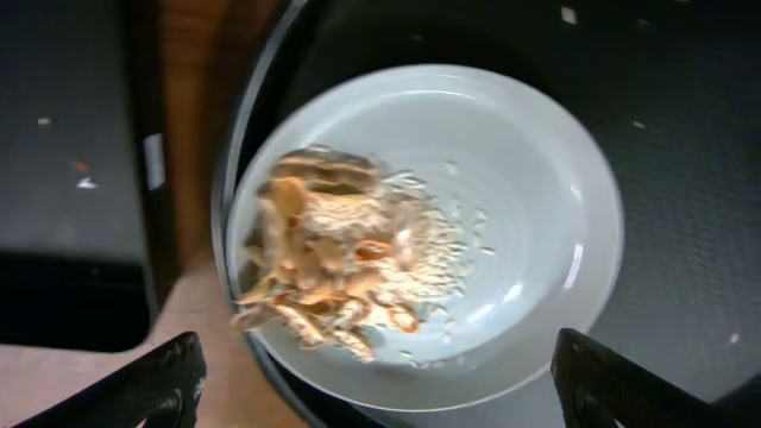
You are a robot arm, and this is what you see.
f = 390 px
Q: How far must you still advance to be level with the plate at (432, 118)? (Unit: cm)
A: 10.6
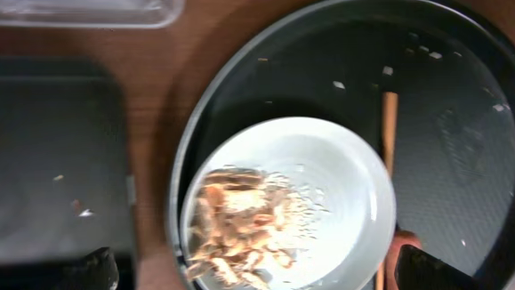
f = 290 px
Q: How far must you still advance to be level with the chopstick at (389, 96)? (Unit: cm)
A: 18.7
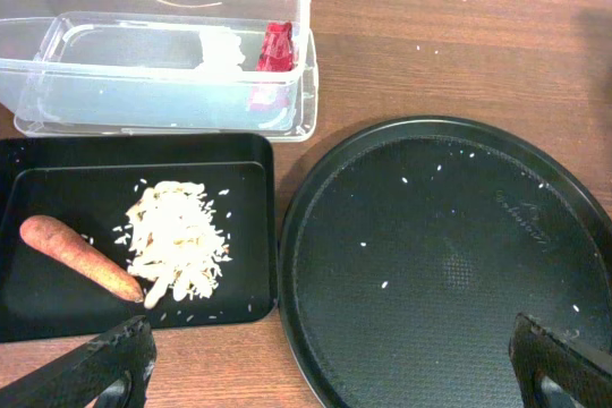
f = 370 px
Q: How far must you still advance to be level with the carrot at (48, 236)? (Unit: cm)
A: 19.8
